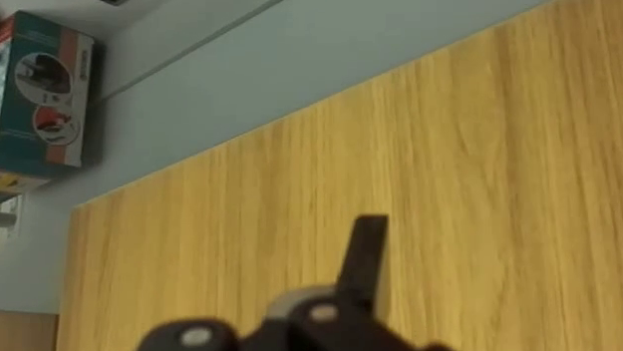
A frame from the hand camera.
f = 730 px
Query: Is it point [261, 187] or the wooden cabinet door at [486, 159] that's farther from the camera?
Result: point [261, 187]
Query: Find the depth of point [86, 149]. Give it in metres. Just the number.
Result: 1.331
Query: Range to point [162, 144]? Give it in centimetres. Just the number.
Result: 116.3
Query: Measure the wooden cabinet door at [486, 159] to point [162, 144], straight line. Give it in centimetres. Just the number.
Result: 94.6
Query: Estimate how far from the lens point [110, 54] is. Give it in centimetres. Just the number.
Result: 132.9
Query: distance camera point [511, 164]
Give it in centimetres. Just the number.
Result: 25.3
